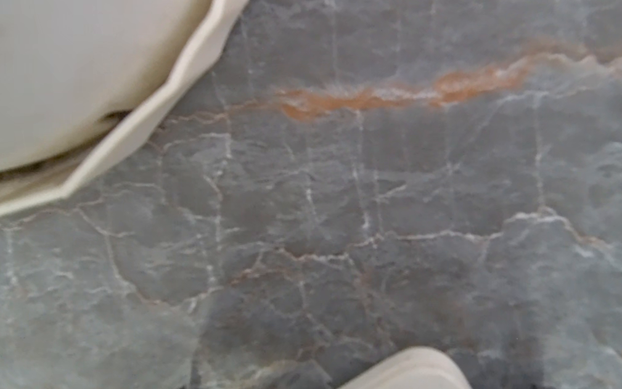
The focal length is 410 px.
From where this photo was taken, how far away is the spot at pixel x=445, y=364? It's about 91 millimeters away.
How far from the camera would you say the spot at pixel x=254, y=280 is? 98 millimeters, roughly.
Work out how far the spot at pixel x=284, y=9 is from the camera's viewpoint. 88 millimeters from the camera.
